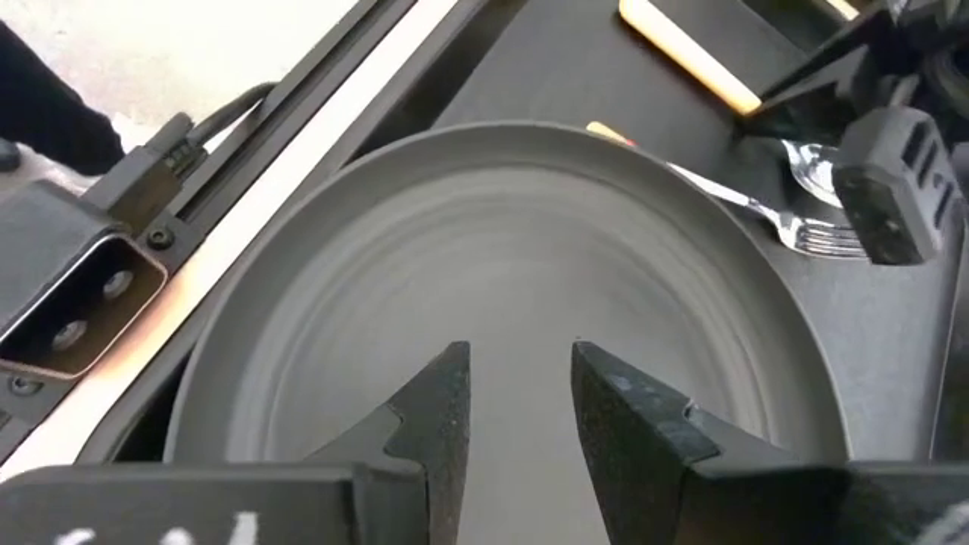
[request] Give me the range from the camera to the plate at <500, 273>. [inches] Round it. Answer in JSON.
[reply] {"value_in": 8}
